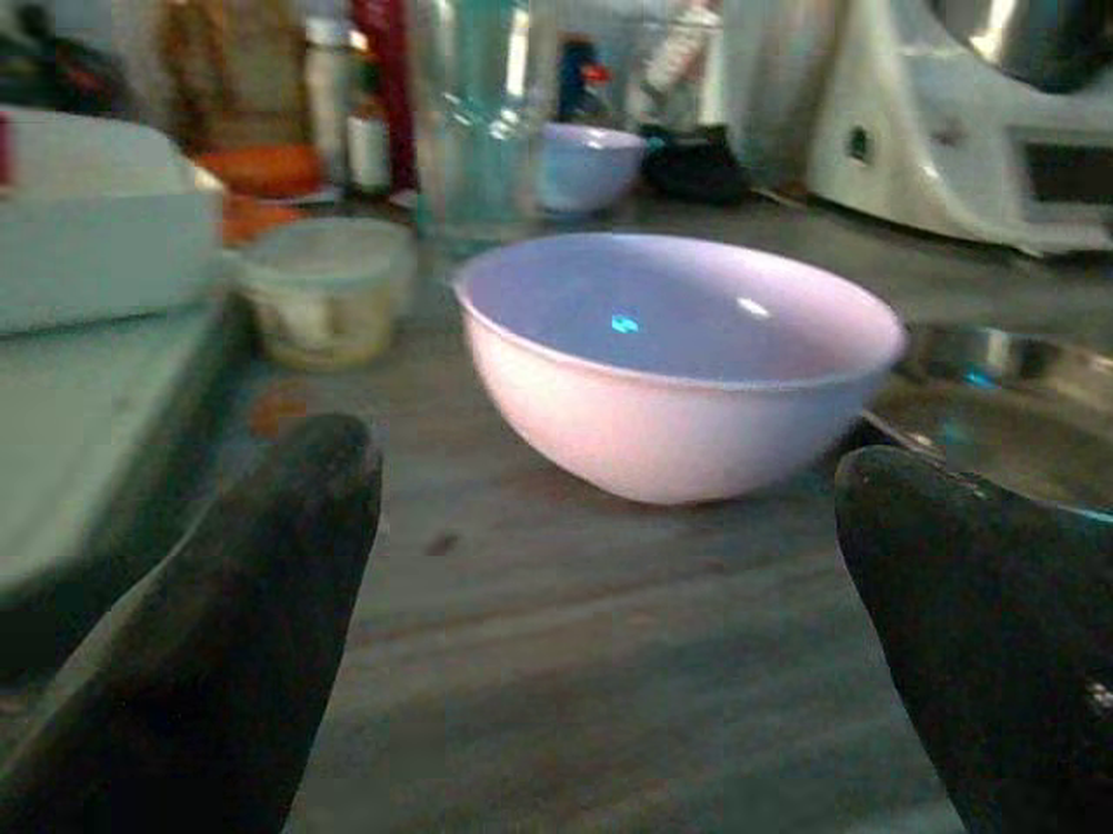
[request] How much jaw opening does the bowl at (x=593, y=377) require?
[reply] Best guess: 11.6 cm.
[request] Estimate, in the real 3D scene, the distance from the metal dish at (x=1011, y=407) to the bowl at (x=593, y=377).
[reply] My estimate is 20.4 cm.
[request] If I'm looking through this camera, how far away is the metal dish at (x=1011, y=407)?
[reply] The metal dish at (x=1011, y=407) sits about 28.3 cm away.
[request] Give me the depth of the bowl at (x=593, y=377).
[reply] 17.6 cm, roughly.
